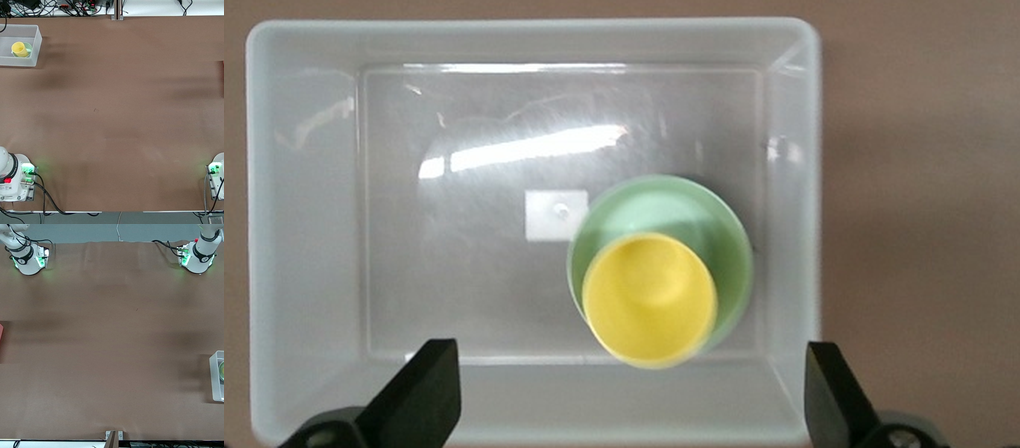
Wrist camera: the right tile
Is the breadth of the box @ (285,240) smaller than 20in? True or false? true
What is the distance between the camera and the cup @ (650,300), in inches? 14.0in
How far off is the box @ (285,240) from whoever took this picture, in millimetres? 348mm
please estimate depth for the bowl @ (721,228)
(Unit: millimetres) 380mm
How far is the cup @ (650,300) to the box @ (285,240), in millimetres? 221mm
